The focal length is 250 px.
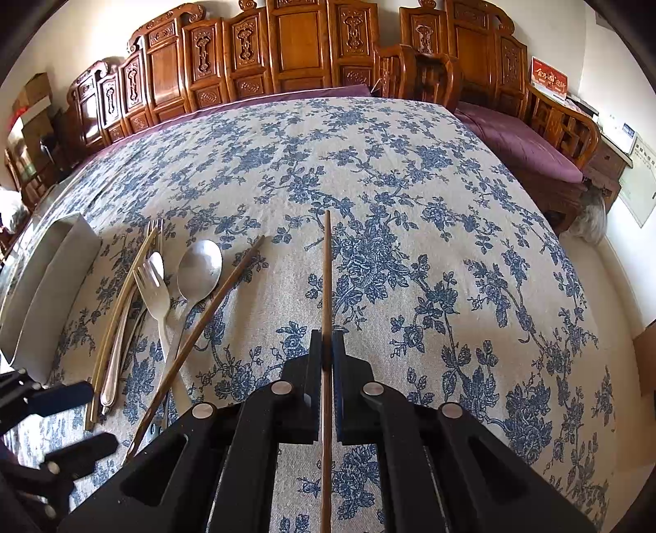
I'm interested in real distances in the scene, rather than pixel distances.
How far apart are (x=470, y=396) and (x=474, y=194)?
21.1 cm

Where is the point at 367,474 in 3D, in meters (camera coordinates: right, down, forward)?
(0.022, 0.106, 0.104)

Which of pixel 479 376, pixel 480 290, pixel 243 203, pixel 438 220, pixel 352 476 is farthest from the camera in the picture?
pixel 243 203

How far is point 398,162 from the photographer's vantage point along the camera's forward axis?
10.57 inches

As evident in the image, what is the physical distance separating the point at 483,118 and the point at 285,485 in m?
1.032

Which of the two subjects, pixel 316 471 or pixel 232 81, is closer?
pixel 316 471

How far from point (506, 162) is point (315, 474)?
81.1 cm

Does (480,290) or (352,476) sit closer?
(352,476)

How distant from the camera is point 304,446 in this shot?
11.5 cm

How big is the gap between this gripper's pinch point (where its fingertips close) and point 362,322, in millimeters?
37

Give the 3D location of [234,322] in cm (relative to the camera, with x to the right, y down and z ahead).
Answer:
(-6.3, 3.1, 16.2)

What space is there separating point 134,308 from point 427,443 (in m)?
0.225

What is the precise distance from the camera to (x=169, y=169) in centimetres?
30.9

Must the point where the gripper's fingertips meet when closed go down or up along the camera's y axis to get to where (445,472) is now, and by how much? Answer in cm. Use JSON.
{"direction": "down", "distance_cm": 1.8}

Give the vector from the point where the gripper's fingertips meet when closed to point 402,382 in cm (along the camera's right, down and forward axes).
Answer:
(4.3, 2.5, 0.5)

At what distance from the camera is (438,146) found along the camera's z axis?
0.985 feet

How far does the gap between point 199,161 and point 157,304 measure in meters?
0.243

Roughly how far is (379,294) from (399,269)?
0.027 metres

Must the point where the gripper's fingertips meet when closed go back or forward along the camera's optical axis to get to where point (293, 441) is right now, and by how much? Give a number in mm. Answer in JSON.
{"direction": "back", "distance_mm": 65}

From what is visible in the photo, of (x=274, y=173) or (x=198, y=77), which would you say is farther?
(x=198, y=77)

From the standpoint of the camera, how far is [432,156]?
282 mm

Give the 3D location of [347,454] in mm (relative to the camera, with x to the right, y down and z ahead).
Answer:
(11, 96, 112)

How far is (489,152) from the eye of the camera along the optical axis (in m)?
0.303

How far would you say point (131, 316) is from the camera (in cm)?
16.5

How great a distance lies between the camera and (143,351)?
0.488 feet

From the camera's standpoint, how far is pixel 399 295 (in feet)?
0.552

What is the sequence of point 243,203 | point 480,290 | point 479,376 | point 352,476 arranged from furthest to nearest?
1. point 243,203
2. point 480,290
3. point 479,376
4. point 352,476
